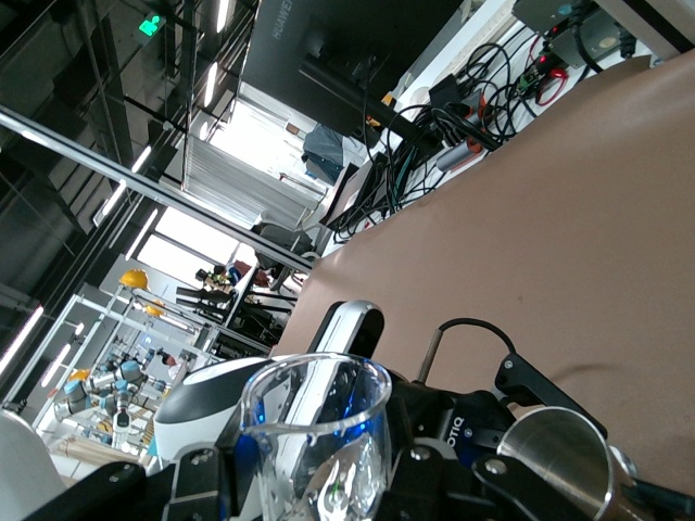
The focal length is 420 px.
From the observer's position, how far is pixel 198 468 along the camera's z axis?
11.0 centimetres

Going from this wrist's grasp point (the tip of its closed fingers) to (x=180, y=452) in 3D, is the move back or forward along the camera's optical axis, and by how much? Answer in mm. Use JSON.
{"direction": "forward", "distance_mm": 140}

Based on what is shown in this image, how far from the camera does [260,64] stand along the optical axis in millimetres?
981

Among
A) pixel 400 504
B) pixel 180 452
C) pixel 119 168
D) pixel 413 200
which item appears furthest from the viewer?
pixel 119 168

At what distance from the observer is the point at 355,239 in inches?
43.16

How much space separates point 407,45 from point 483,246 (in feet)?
1.61

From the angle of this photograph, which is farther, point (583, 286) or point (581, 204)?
point (581, 204)

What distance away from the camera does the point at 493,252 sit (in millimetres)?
507

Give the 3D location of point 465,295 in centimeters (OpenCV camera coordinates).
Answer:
(14.1, 4.1, 51.6)

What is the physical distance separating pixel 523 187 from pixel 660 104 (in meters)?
0.16

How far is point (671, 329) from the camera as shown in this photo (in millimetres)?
276

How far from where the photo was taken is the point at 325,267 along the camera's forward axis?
1.24m

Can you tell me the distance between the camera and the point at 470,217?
0.60 meters

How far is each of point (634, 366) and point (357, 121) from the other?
0.92m

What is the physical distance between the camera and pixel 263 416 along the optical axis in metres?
0.15

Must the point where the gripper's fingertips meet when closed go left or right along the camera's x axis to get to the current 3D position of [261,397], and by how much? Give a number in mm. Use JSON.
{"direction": "left", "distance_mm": 22}

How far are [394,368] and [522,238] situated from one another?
249mm

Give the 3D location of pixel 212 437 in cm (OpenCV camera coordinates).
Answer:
(-10.1, 12.8, 30.5)

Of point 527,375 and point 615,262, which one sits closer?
point 527,375

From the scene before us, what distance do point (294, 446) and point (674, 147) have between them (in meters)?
0.39

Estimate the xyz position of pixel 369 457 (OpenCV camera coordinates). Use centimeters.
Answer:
(0.6, 6.2, 13.3)

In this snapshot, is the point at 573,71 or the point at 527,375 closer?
the point at 527,375

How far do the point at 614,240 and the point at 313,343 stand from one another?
0.888 feet

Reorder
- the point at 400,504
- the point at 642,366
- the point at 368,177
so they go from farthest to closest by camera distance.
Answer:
the point at 368,177 > the point at 642,366 > the point at 400,504

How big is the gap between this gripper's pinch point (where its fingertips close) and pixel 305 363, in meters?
0.02

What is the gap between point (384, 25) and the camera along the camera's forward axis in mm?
783

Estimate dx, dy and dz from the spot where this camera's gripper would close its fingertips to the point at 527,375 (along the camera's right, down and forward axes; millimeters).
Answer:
(107, 2, 64)
